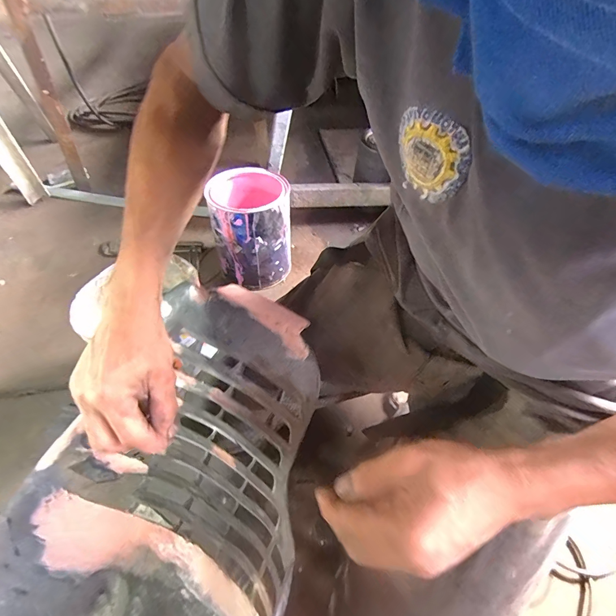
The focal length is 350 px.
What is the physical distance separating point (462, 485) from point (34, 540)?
0.427 m

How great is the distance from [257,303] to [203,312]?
0.210ft

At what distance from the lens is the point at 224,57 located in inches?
10.37

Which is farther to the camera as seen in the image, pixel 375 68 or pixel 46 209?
pixel 46 209

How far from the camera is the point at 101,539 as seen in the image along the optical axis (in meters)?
0.389

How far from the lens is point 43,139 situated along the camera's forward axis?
1223mm

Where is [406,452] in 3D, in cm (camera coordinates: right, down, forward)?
(6.9, 10.2, 24.4)

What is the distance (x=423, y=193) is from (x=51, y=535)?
0.496m

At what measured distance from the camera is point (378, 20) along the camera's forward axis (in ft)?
0.670

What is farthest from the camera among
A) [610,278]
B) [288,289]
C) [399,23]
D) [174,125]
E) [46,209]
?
[46,209]

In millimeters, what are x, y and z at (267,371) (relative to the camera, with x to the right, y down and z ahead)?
(-41, 65, 353)

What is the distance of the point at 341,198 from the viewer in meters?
0.865

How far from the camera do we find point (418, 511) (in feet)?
0.708

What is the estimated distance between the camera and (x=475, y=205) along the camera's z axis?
21.2cm

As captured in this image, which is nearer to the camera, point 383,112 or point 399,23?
point 399,23

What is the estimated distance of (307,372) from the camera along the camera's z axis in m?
0.324

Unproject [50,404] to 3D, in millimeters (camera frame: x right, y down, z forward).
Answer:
(-430, 161, 577)

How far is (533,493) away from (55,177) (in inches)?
50.77

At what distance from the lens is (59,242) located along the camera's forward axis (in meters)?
0.858

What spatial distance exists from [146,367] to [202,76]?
253 mm

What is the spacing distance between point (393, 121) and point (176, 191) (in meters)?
0.198

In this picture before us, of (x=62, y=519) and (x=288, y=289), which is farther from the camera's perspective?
(x=288, y=289)

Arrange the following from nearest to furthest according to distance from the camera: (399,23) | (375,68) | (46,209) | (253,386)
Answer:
1. (399,23)
2. (375,68)
3. (253,386)
4. (46,209)
